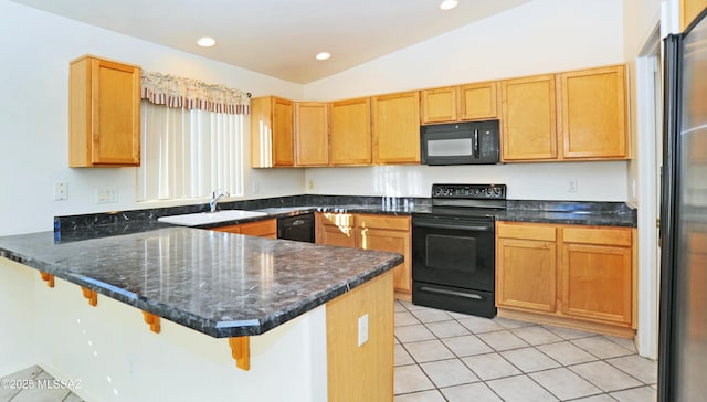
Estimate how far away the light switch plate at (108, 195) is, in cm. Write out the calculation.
Opposite edges: (96, 195), (118, 195)
Actual size ≈ 17.3 cm
Size in the image = 118 - 96 = 22 px
Focal length ≈ 390 px
Depth = focal length × actual size / size in the image = 390 × 17.3 / 22 = 306.7 cm
